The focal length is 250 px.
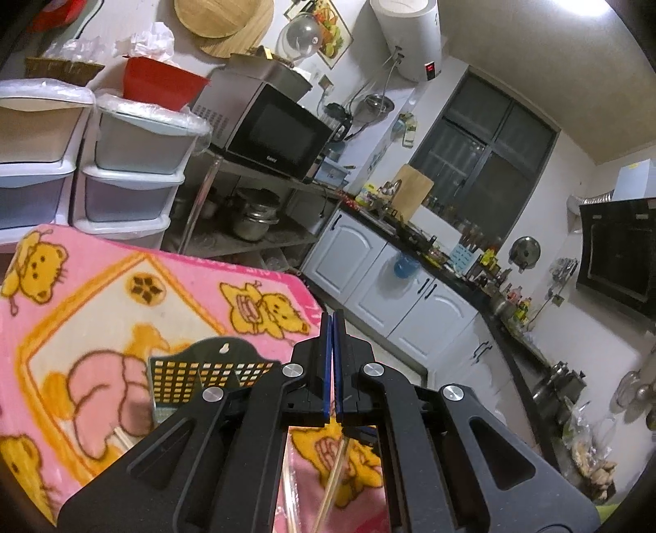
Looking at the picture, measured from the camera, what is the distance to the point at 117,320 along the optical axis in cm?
30.4

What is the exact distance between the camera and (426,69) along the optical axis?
1387mm

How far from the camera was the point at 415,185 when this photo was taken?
79.26 inches

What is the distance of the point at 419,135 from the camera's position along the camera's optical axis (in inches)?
77.83

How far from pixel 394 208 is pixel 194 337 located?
6.231 feet

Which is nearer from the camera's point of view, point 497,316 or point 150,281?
point 150,281

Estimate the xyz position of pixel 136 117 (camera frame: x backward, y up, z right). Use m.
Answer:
(-0.369, 0.318, -0.422)

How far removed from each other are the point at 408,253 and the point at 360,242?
34.0cm

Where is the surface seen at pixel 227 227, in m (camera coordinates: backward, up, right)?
(-1.122, 0.159, -0.468)

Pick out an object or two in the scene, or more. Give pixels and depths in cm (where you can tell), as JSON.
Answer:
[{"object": "microwave", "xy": [271, 131], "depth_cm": 75.9}, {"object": "thin stick", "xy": [334, 476]}]

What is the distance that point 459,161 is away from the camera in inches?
79.73

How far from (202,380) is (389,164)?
2.22 metres

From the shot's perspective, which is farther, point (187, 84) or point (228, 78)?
point (228, 78)

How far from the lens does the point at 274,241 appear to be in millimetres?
1332

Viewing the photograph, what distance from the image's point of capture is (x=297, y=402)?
6.8cm

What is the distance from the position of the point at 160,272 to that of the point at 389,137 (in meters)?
2.06

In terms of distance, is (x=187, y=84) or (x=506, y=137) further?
(x=506, y=137)

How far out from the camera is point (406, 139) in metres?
2.02
